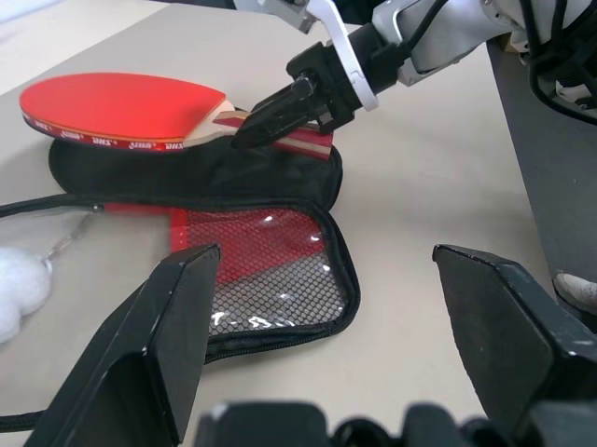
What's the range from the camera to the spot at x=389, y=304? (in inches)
Depth: 9.6 inches.
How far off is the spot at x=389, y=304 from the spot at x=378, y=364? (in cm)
I get 4.3 centimeters.
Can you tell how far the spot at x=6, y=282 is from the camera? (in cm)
Estimated at 22.4 centimeters.
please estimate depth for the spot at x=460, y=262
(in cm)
About 9.1 centimeters from the camera.
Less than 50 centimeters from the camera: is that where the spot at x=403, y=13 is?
yes
